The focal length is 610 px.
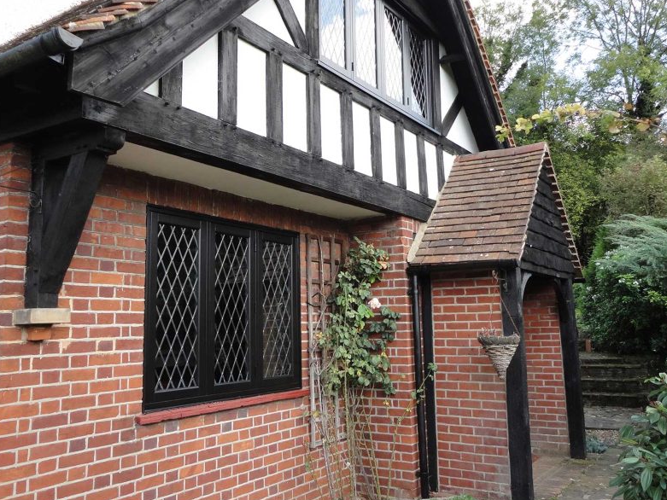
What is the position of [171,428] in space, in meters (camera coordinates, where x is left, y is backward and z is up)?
(1.13, -4.31, -1.25)

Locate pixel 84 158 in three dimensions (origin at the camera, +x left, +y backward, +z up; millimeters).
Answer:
(1323, -3229, 490)

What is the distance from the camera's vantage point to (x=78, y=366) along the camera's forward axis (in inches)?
146

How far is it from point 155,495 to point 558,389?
561 cm

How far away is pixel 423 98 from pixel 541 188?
180cm

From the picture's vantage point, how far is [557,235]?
777 cm

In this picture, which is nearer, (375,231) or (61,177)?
(61,177)

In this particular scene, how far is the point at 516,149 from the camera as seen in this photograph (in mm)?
7511

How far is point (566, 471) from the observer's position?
23.3 ft

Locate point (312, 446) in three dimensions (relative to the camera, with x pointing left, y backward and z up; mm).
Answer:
(197, -5711, -1815)

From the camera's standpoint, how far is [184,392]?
4.48 meters

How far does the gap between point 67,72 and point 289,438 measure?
3.70m

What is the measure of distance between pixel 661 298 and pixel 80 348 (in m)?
11.1

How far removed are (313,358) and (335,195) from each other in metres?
1.61

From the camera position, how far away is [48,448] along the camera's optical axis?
3488mm

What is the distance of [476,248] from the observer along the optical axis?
6133 mm

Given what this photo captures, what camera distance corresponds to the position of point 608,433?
30.4 ft

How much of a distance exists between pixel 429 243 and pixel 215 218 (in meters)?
2.57

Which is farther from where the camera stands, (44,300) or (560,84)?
(560,84)

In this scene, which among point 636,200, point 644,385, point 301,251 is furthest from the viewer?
point 636,200

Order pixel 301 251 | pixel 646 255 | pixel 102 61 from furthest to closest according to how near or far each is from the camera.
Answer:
pixel 646 255 > pixel 301 251 > pixel 102 61

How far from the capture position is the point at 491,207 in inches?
260
